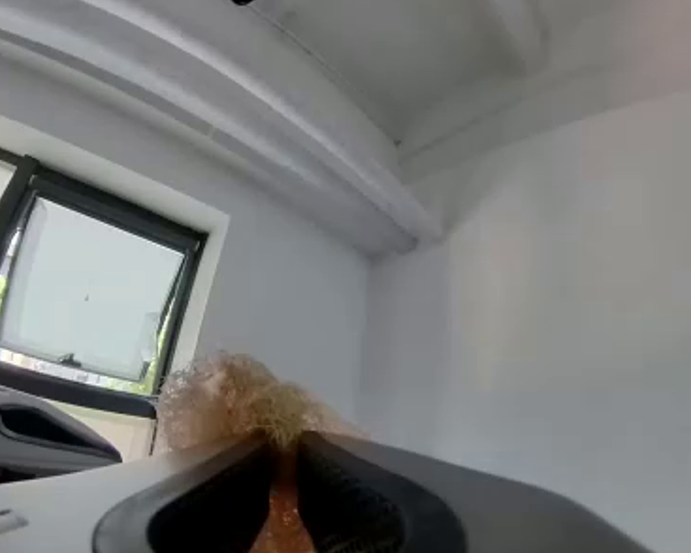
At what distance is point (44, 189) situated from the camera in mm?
748

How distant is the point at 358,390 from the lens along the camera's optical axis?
159.4cm

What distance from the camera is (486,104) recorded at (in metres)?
1.63

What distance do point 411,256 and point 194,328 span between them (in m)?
1.22

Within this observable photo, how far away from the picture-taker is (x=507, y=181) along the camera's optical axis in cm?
138.9

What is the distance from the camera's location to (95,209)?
3.023 feet

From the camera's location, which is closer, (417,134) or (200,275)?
(200,275)

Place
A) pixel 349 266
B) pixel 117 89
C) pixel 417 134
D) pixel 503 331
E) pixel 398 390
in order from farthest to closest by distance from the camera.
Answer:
pixel 417 134
pixel 349 266
pixel 398 390
pixel 503 331
pixel 117 89

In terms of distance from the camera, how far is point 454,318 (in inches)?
53.17

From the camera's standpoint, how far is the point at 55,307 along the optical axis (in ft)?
2.88

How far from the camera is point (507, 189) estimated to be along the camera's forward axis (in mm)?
1380

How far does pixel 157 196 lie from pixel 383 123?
1667 millimetres

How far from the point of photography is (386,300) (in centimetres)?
168.3

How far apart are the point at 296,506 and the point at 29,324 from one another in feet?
5.09

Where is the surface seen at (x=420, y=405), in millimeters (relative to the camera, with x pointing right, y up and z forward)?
(376, -606, 1299)

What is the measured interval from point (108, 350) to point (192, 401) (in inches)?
58.12

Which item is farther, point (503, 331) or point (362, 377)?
point (362, 377)

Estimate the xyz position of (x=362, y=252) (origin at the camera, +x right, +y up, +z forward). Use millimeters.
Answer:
(107, 147, 1795)

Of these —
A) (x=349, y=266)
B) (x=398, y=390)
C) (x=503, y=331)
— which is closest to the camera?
(x=503, y=331)

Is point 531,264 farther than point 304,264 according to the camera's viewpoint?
No

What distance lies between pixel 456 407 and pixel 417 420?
0.692 ft

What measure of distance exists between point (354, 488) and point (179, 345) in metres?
1.27

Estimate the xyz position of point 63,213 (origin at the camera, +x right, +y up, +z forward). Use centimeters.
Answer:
(-125.2, 31.7, 88.8)
